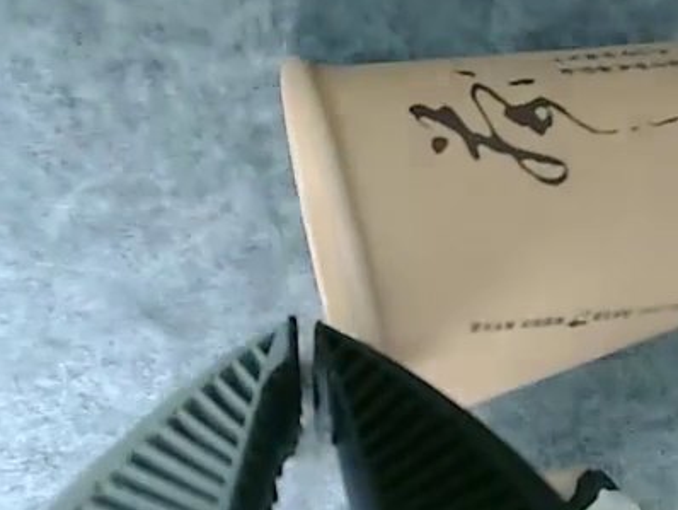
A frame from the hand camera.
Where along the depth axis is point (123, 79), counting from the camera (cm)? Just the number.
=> 16
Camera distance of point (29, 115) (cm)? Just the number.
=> 16
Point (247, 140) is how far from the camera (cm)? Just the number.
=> 17
